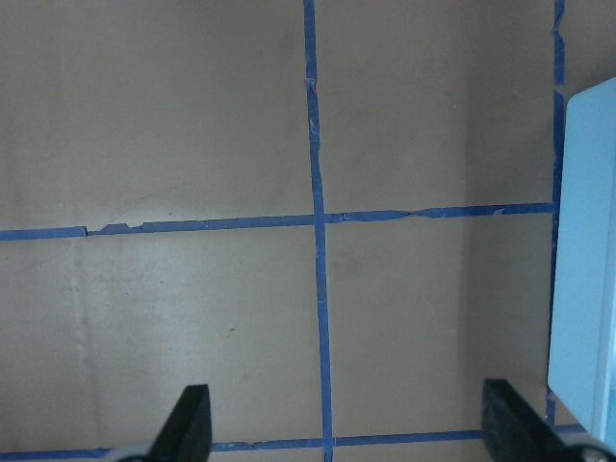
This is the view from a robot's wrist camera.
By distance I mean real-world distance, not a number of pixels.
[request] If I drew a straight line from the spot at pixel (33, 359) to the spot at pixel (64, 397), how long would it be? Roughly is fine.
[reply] Approximately 2 inches
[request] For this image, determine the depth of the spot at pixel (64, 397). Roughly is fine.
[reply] Approximately 18 inches
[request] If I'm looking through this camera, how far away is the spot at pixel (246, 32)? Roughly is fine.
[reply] Approximately 16 inches
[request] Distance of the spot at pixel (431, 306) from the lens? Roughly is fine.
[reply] Approximately 18 inches
